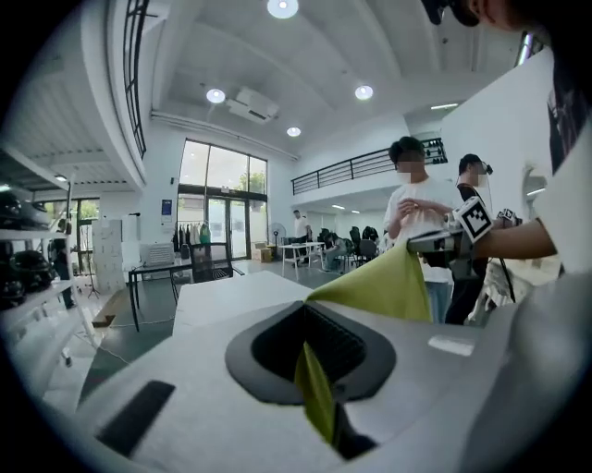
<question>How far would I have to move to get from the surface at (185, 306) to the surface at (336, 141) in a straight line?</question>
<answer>6.27 meters</answer>
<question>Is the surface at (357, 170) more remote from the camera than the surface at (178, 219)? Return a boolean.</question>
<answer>true</answer>
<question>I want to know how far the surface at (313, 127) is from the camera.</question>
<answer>5.18 meters</answer>
